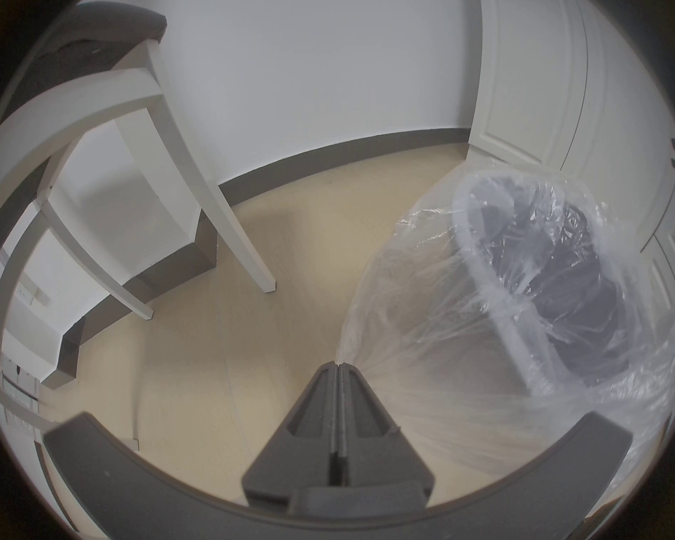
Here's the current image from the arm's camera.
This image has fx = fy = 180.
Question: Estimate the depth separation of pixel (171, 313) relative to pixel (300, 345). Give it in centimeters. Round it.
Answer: 6

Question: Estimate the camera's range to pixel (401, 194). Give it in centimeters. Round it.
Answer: 53

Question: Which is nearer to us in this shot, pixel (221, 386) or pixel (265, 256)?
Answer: pixel (221, 386)

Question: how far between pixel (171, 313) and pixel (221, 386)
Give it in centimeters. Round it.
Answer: 25

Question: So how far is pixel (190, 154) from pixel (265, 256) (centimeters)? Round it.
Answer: 30

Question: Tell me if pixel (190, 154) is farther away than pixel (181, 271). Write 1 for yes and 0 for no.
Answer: 0

